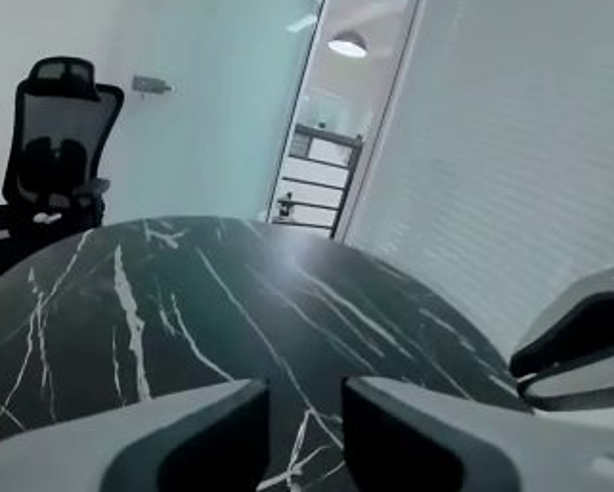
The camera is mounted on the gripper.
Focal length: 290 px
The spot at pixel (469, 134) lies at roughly 61.8 cm from the camera.
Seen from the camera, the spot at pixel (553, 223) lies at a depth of 44.9 cm.
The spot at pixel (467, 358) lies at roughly 42.1 cm from the camera.
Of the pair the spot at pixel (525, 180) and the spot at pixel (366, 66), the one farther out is the spot at pixel (366, 66).
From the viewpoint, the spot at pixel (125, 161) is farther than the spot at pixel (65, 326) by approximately 117.2 cm.
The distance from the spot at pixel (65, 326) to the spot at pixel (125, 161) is 150.4 cm.
